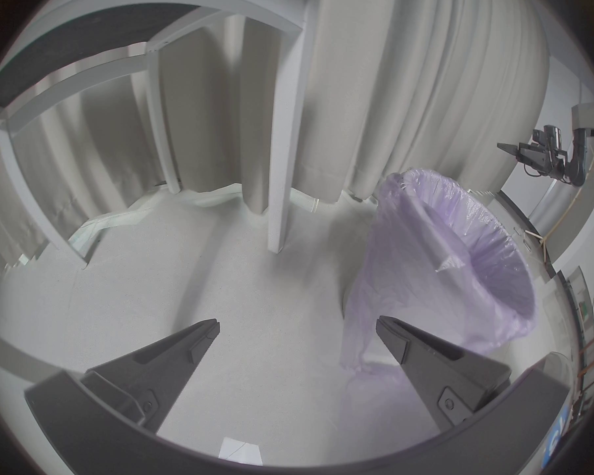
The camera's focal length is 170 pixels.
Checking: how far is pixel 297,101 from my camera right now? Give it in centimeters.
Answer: 15.9 cm
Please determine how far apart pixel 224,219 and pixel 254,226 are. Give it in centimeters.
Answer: 7.9 cm
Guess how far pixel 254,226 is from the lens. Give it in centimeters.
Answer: 40.0 cm
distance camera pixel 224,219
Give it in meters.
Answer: 0.402 m
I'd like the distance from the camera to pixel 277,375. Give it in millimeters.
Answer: 211 mm
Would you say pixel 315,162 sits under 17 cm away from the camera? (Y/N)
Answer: N
